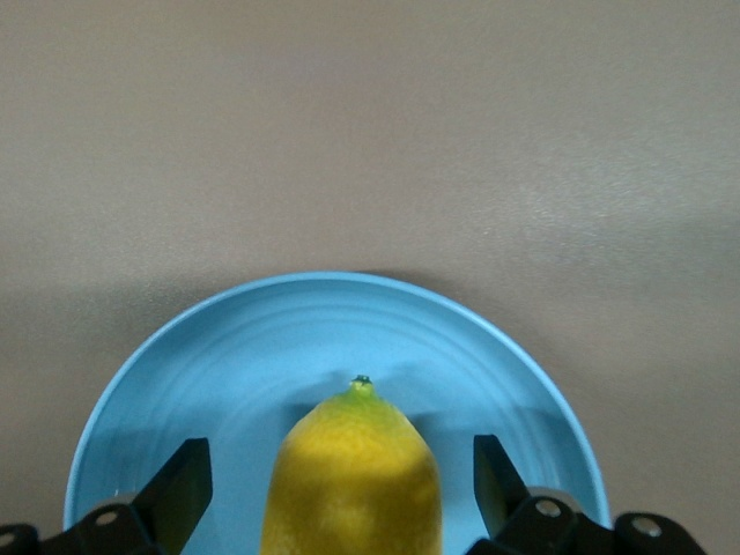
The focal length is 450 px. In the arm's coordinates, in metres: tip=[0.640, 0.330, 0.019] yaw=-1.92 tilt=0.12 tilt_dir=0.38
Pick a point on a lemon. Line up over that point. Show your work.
Lemon: pixel (353, 480)
Spot straight below the gripper: (343, 442)
Offset right in the picture ≈ 0.008 m
Offset up in the picture ≈ 0.003 m
Picture right, in the arm's axes = (cos(yaw), sin(yaw)) = (cos(-1.92), sin(-1.92)) = (-0.342, -0.940)
Picture up, in the arm's axes = (-sin(yaw), cos(yaw)) = (0.940, -0.342)
Move = offset right × picture right + offset up × picture up = 0.008 × (-0.342, -0.940) + 0.003 × (0.940, -0.342) = (0.000, -0.009) m
New position = tip + move = (0.640, 0.330) + (0.000, -0.009) = (0.640, 0.321) m
Length of the move = √(0.000² + (-0.009)²) = 0.009 m
Lined up already (within 0.02 m)? 0.009 < 0.02, so yes
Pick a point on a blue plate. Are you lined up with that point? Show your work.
Blue plate: pixel (172, 369)
Spot straight below the gripper: (343, 442)
Offset right in the picture ≈ -0.065 m
Offset up in the picture ≈ 0.026 m
Picture right, in the arm's axes = (cos(yaw), sin(yaw)) = (cos(-1.92), sin(-1.92)) = (-0.342, -0.940)
Picture up, in the arm's axes = (-sin(yaw), cos(yaw)) = (0.940, -0.342)
Move = offset right × picture right + offset up × picture up = -0.065 × (-0.342, -0.940) + 0.026 × (0.940, -0.342) = (0.047, 0.052) m
New position = tip + move = (0.640, 0.330) + (0.047, 0.052) = (0.687, 0.382) m
Length of the move = √(0.047² + 0.052²) = 0.070 m
Lined up (within 0.02 m)? 0.070 ≥ 0.02, so no
